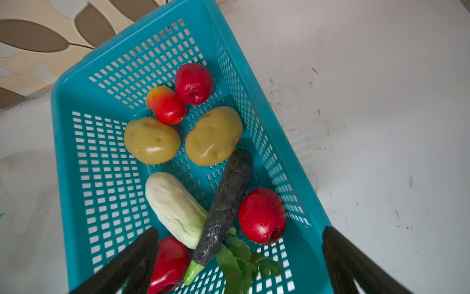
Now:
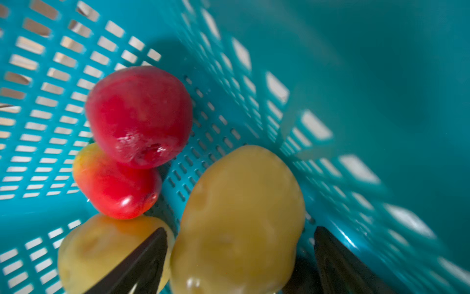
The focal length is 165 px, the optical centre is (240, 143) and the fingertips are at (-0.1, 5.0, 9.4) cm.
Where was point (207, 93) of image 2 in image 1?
[220, 86]
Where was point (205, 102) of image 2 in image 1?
[218, 89]
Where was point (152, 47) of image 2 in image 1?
[205, 59]
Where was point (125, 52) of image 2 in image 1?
[194, 57]
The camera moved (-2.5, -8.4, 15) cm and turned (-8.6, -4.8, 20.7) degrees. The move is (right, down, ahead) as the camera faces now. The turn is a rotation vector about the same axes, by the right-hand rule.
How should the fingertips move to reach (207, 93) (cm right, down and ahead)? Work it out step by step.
Match in image 1: (220, 86)
Lens distortion: small, but non-square pixels can throw off triangulation
Depth ≈ 13.6 cm
Right of the camera ≈ -2.8 cm
Down from the camera ≈ -3.8 cm
From the fingertips = (right, down, depth) − fingertips = (-2.8, -3.8, 13.6) − (-0.1, 5.0, 9.4) = (-2.7, -8.8, 4.2) cm
Is that point where the fingertips would close? no
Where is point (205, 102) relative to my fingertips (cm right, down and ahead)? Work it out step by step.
Match in image 1: (218, 89)
Lens distortion: small, but non-square pixels can throw off triangulation
Depth ≈ 13.7 cm
Right of the camera ≈ -2.9 cm
Down from the camera ≈ -3.2 cm
From the fingertips = (right, down, depth) − fingertips = (-2.9, -3.2, 13.7) − (-0.1, 5.0, 9.4) = (-2.8, -8.2, 4.3) cm
Is that point where the fingertips would close? no
